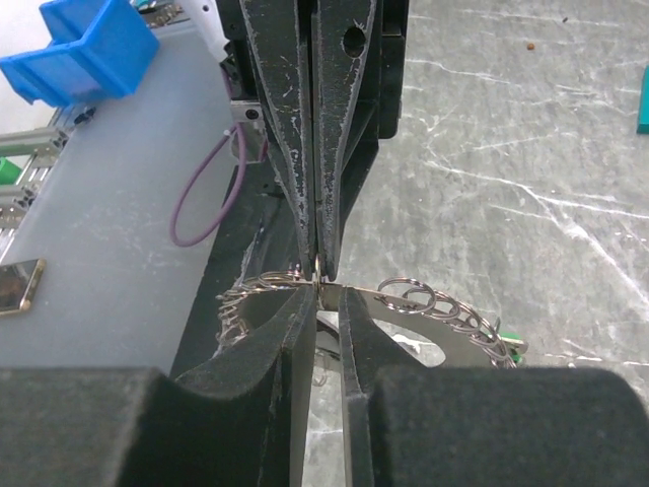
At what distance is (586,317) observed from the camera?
346 millimetres

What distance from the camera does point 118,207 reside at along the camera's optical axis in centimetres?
62.7

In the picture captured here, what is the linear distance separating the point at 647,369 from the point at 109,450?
1.278 feet

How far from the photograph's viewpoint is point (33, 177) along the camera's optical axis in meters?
0.752

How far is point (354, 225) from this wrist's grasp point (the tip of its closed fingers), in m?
0.324

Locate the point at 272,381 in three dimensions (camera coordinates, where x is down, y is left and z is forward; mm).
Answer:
(22, 8, 71)

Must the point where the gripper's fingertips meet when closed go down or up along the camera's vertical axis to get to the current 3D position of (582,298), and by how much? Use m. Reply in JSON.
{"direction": "down", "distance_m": 0.028}

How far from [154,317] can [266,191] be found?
193mm

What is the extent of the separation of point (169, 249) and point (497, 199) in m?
0.385

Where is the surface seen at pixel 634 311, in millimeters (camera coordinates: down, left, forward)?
(54, -245, 335)

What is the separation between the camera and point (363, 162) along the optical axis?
194 millimetres

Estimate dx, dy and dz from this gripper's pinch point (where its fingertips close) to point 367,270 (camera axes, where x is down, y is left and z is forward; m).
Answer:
(0.009, -0.043, 0.291)

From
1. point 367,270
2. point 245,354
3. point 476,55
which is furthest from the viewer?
point 476,55

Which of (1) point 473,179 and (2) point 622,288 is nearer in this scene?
(2) point 622,288

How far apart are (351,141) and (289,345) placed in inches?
3.73

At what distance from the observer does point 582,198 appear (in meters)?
0.393

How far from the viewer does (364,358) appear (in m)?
0.084

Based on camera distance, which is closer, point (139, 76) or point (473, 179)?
point (473, 179)

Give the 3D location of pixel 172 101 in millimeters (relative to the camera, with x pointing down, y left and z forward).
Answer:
(-224, 239, 702)

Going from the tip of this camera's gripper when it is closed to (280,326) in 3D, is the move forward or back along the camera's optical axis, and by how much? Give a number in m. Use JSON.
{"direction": "back", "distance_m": 0.044}

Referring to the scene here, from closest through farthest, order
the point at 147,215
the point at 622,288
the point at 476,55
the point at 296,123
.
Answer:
the point at 296,123 < the point at 622,288 < the point at 476,55 < the point at 147,215

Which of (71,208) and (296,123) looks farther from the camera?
(71,208)

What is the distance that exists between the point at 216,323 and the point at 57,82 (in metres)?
0.586

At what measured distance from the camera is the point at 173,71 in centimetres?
74.7

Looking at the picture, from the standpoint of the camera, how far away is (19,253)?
2.179 feet

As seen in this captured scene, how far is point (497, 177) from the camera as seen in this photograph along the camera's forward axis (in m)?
0.434

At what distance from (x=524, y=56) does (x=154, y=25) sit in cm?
68.7
